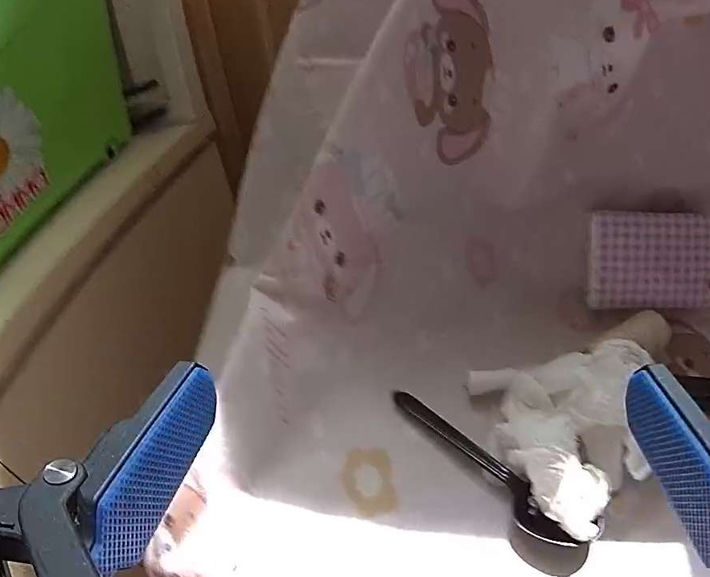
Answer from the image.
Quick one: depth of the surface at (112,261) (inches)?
16.6
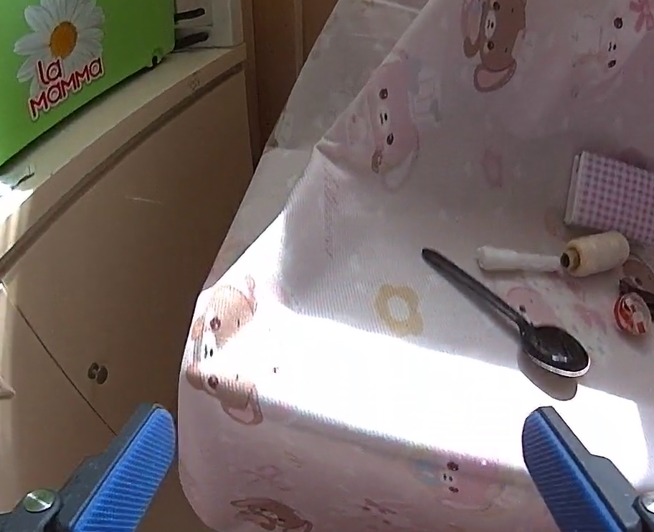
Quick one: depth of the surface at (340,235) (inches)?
10.0
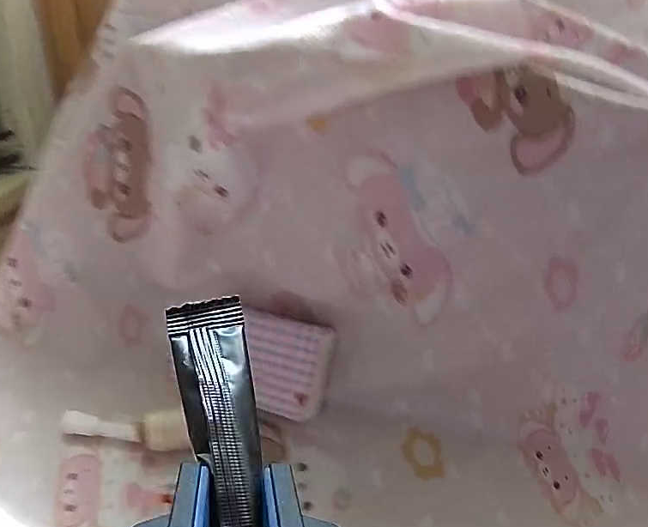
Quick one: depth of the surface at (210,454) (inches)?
4.6
